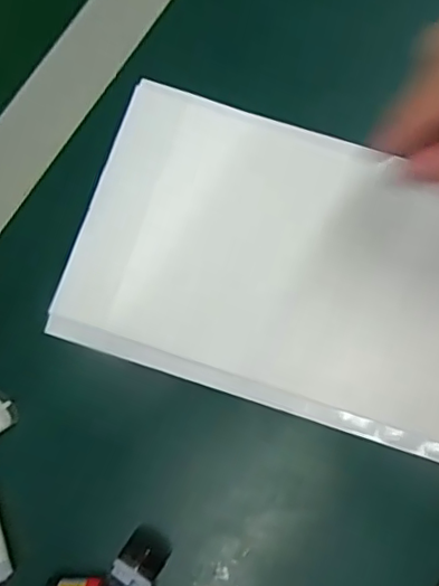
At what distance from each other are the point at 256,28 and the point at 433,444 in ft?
0.876

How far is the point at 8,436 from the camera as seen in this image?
0.338 metres

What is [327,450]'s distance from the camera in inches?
12.75

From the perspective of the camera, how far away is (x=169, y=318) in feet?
1.122

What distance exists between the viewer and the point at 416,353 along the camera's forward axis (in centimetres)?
32.3

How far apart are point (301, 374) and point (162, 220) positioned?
0.363ft

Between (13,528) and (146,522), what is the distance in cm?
6.5

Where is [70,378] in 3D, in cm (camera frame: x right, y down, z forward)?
(-7.4, 4.4, 33.8)

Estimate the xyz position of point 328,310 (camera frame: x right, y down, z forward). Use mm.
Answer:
(60, 10, 335)

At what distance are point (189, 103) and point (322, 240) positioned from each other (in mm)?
108

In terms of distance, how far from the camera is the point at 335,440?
323 millimetres

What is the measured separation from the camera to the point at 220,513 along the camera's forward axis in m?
0.327

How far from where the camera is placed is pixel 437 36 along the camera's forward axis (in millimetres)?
212

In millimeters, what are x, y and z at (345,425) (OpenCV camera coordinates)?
(66, 69, 323)

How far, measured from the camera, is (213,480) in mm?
330

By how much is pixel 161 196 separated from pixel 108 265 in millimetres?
47

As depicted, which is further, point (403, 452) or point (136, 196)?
point (136, 196)

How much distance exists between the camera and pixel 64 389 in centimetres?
33.8
